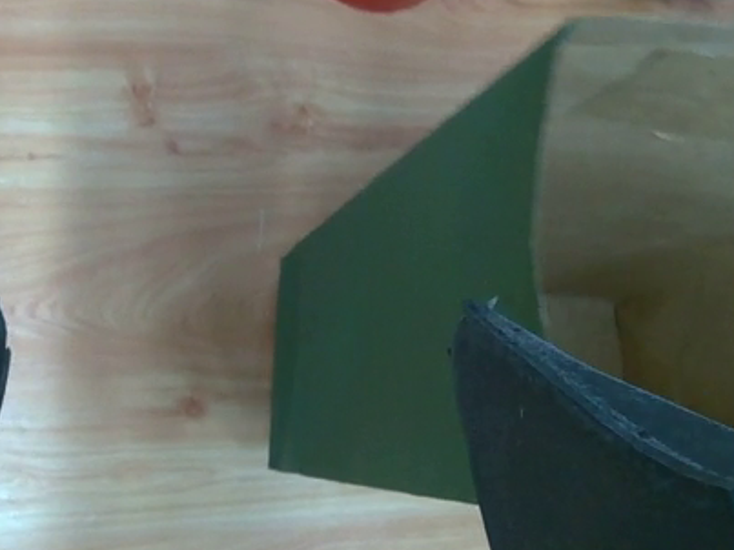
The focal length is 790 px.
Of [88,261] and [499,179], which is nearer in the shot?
[499,179]

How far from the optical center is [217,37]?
43.6 cm

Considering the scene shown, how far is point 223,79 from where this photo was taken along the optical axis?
435 mm

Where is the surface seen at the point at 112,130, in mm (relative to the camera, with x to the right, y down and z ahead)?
(-139, -79, 412)

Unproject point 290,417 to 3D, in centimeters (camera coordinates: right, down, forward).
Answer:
(-3.9, 7.0, 38.9)

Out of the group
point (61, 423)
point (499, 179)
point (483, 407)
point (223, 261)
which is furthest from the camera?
point (223, 261)

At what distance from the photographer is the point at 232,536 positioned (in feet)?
1.379

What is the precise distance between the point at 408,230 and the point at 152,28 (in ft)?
0.805

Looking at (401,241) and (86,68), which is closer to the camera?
(401,241)

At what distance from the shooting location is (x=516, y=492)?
0.122m

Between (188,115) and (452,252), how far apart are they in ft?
0.822

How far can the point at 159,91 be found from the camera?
0.422m

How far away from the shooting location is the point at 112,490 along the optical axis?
40.0cm

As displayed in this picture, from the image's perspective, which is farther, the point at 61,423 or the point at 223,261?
the point at 223,261

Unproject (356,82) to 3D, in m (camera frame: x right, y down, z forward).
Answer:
(-0.008, -0.113, 0.464)

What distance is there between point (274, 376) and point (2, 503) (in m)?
0.154

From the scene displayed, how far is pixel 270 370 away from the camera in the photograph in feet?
1.421

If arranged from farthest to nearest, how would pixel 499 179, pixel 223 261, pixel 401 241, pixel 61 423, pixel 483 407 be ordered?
pixel 223 261 > pixel 61 423 > pixel 401 241 > pixel 499 179 > pixel 483 407

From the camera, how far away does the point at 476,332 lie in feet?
0.465

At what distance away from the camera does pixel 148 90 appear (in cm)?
42.0

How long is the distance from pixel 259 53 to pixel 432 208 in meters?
0.244

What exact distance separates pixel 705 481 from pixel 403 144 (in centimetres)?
40.4
